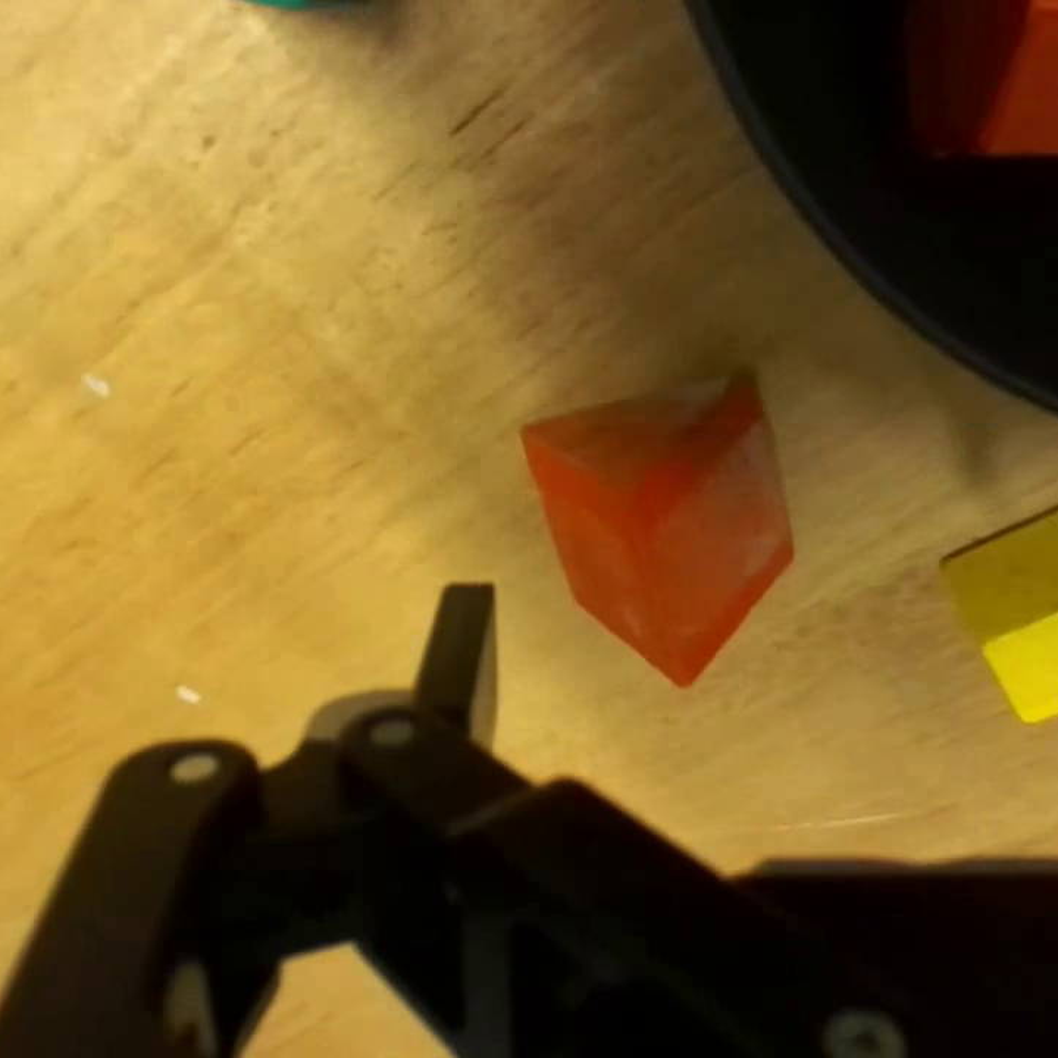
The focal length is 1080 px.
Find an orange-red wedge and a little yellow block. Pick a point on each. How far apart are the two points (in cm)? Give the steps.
Orange-red wedge: at (669, 537), depth ≈ 17.7 cm
Little yellow block: at (1024, 603), depth ≈ 20.0 cm
Offset in the image plane ≈ 6.9 cm
Depth offset = 20.0 − 17.7 = 2.3 cm
Straight-line distance = √(offset in the image plane² + depth offset²) = √(6.9² + 2.3²) = 7.3 cm
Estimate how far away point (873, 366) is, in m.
0.197
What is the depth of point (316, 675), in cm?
23.8
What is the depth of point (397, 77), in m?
0.181
